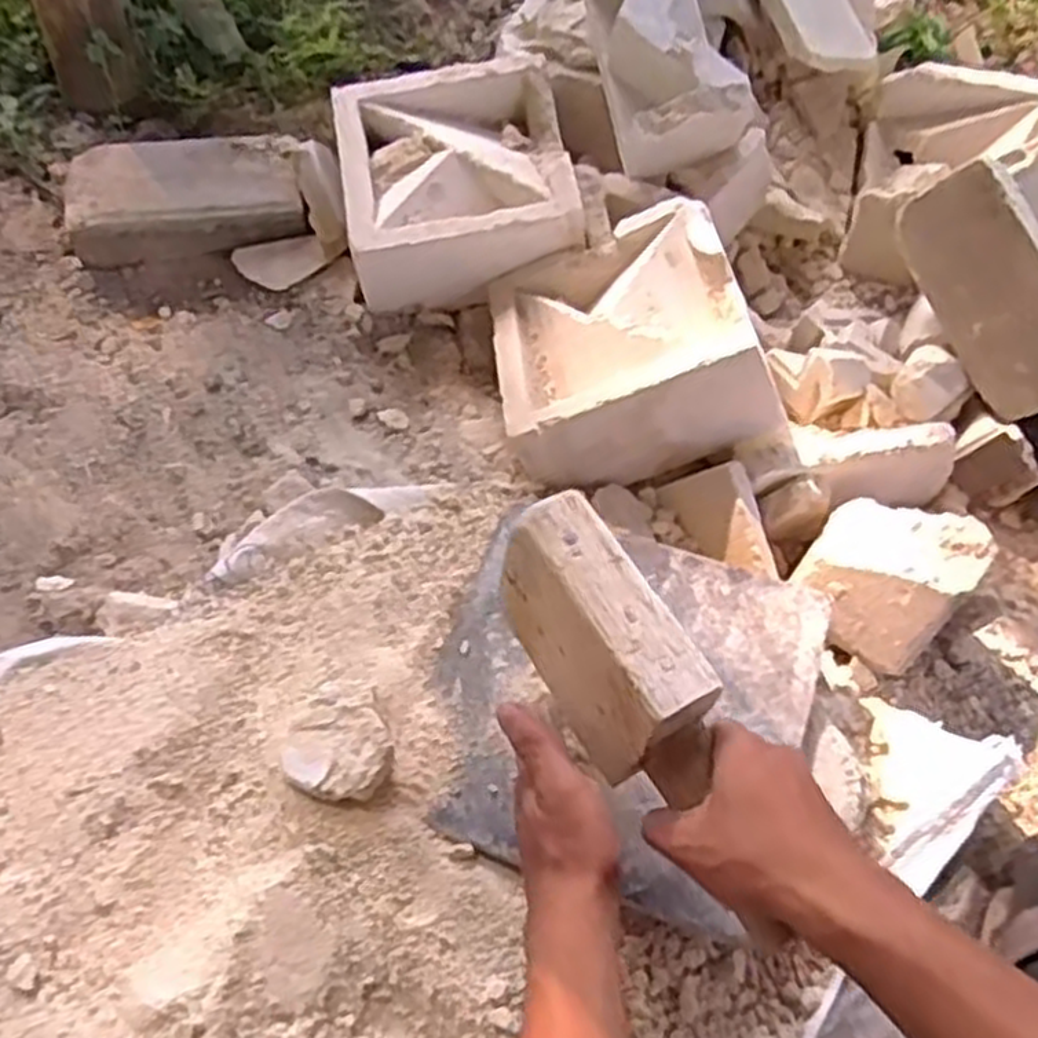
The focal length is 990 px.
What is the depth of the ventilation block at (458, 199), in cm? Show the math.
Edges: (344, 206), (572, 163)
Physical size: about 21.2 cm
Size in the image = sqrt((572 - 344)^2 + (206 - 163)^2) = 232 px
Distance = focal length * physical size / size in the image = 990 * 21.2 / 232 = 90.5 cm
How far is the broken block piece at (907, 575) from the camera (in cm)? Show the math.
Edges: (971, 514), (868, 667)
Physical size: about 13.6 cm
Size in the image = sqrt((971 - 868)^2 + (667 - 514)^2) = 184 px
Distance = focal length * physical size / size in the image = 990 * 13.6 / 184 = 73.2 cm
